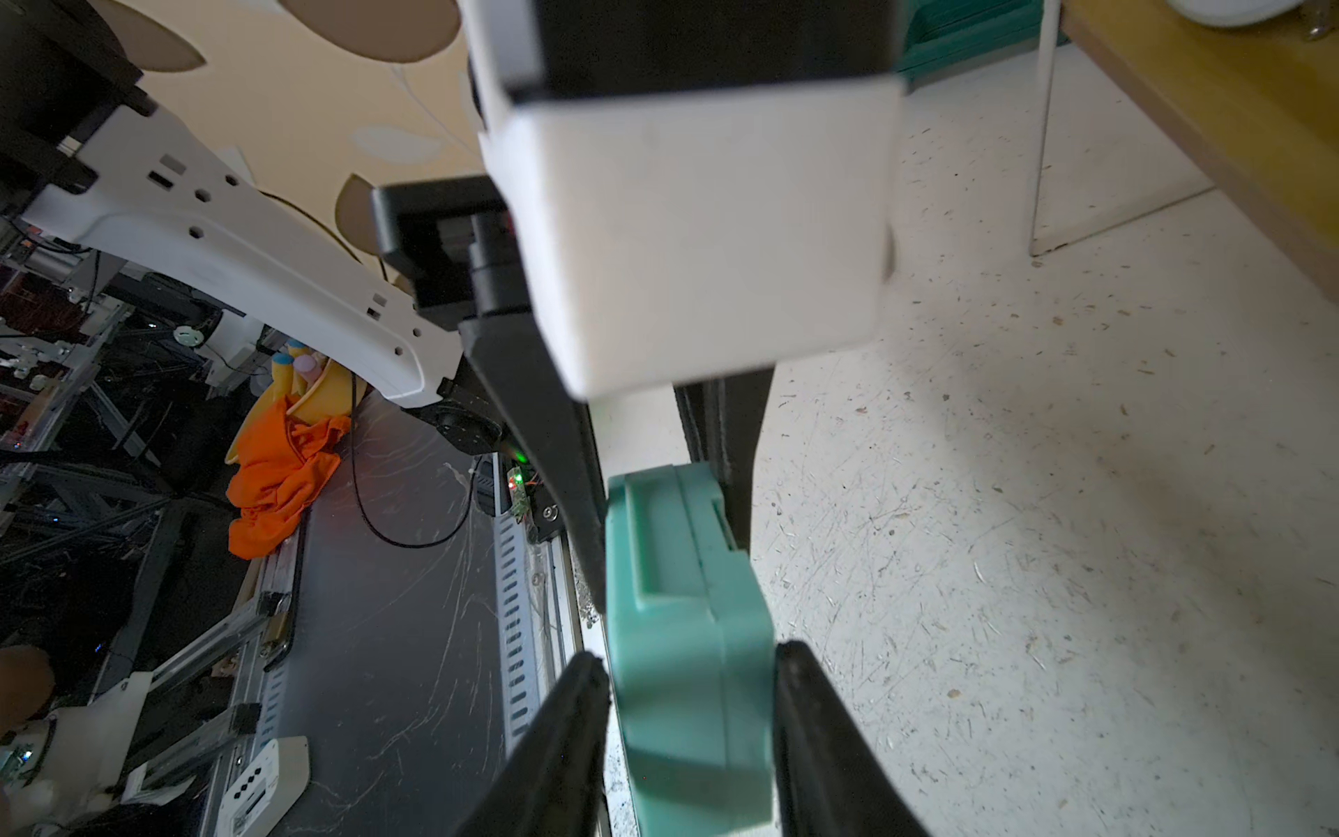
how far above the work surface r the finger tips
0.229 meters
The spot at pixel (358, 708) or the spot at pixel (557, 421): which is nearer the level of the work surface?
The spot at pixel (358, 708)
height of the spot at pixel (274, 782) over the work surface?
0.022 meters
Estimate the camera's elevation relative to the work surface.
0.324 meters
